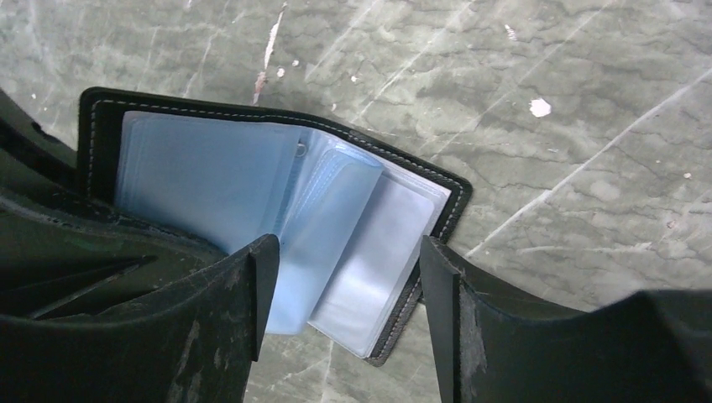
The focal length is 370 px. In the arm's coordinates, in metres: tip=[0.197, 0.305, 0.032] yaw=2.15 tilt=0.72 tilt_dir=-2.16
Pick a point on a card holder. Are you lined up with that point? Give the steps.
Card holder: pixel (236, 172)
Going straight down, the gripper lands at: (367, 228)
Gap right in the picture ≈ -0.043 m
Gap up in the picture ≈ 0.029 m
Picture right, in the arm's axes = (cos(yaw), sin(yaw)) = (cos(2.15), sin(2.15)) = (-0.547, 0.837)
Picture up, in the arm's axes = (-sin(yaw), cos(yaw)) = (-0.837, -0.547)
Move = gap right * picture right + gap up * picture up = -0.043 * (-0.547, 0.837) + 0.029 * (-0.837, -0.547) = (-0.001, -0.052) m
Goal = tip + move = (0.197, 0.305) + (-0.001, -0.052) = (0.196, 0.253) m
Length of the move = sqrt((-0.001)^2 + (-0.052)^2) = 0.052 m
Lined up (within 0.02 m)? 0.052 >= 0.02, so no
